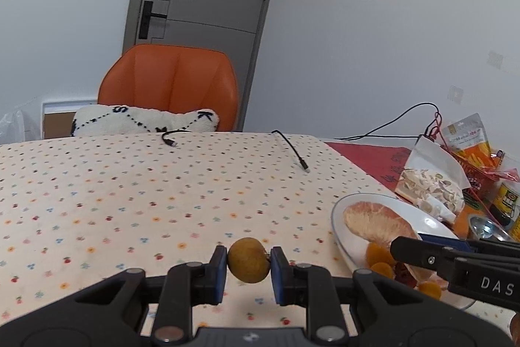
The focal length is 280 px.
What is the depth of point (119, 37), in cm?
129.3
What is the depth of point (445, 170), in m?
0.42
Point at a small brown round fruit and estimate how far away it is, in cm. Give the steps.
Location: (248, 263)
Edge pixels: (241, 238), (254, 283)
Apparent span = sqrt((254 - 241)^2 + (283 - 238)^2) = 47 px
Real span ≈ 2.6 cm
Distance = focal length * real span / apparent span = 280 * 2.6 / 47 = 15.5 cm
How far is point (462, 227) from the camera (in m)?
0.41
